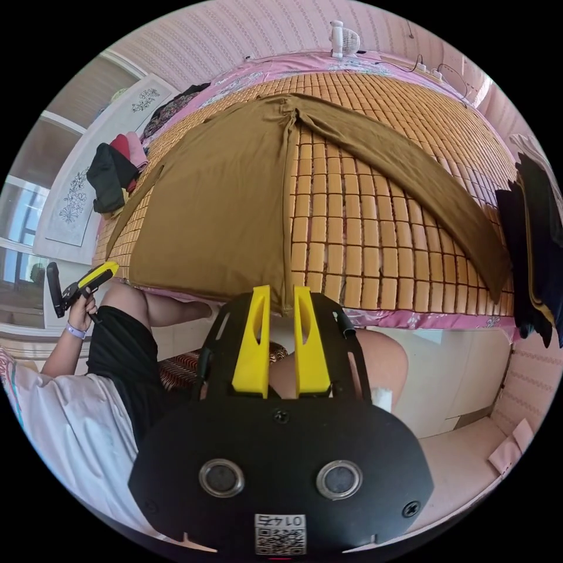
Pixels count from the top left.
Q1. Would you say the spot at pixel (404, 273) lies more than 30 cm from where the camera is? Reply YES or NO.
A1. NO

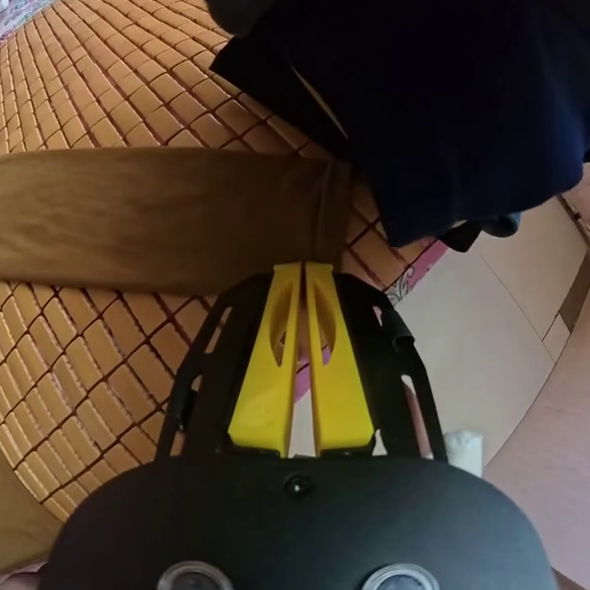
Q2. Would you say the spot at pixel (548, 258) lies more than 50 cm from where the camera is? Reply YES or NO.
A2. YES

